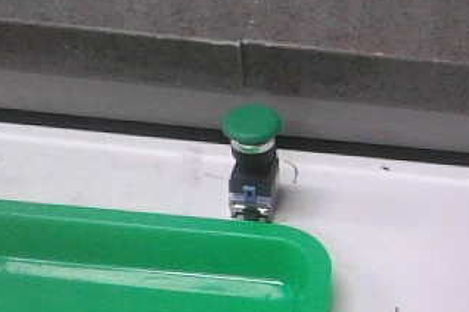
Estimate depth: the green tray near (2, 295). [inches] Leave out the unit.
17.5
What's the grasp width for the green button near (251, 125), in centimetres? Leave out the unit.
3.7
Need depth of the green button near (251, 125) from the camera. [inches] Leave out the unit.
18.4
